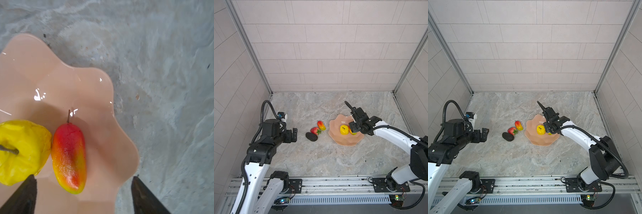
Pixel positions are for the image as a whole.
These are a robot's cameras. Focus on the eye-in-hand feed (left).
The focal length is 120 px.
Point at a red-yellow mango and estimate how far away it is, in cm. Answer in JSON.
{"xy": [69, 157], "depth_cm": 14.4}
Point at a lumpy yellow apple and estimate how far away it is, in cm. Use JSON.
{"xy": [19, 151], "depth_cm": 12.9}
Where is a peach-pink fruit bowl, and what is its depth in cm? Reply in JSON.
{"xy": [15, 77], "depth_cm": 16.7}
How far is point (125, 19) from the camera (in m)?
0.22
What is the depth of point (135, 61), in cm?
21.8
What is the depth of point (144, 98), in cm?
21.5
